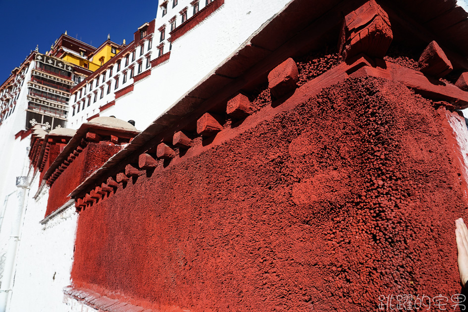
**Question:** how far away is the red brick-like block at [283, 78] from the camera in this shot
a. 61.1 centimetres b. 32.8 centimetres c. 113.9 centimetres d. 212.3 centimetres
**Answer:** c. 113.9 centimetres

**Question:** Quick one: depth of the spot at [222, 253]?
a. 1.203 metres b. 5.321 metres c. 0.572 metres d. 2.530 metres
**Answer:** a. 1.203 metres

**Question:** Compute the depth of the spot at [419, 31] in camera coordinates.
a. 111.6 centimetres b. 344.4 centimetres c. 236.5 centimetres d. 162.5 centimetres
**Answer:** a. 111.6 centimetres

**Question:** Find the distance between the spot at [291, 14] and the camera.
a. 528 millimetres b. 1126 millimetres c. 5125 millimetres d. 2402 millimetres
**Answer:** b. 1126 millimetres

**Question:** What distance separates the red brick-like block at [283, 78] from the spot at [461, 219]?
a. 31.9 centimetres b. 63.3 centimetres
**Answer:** b. 63.3 centimetres

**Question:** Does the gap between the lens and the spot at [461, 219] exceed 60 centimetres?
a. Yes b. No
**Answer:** a. Yes

